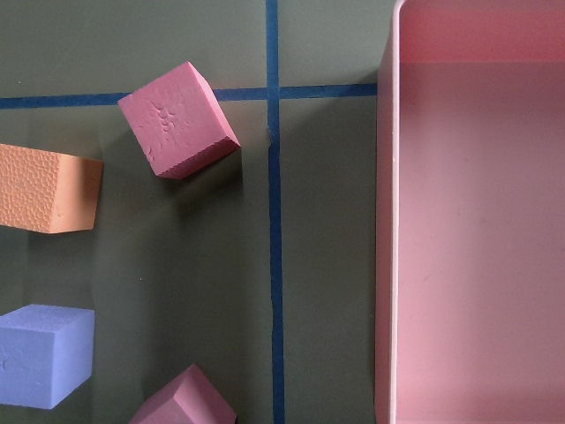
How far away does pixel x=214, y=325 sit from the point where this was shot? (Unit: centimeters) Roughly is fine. About 35 cm.
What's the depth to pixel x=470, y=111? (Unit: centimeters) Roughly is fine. About 33 cm.
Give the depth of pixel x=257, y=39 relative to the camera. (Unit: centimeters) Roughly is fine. About 34 cm.
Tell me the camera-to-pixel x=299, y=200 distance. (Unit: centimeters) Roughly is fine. About 35 cm.
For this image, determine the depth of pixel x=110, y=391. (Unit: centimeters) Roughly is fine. About 36 cm.
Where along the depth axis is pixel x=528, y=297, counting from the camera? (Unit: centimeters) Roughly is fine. About 34 cm.
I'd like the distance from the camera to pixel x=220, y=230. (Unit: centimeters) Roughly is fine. About 35 cm.
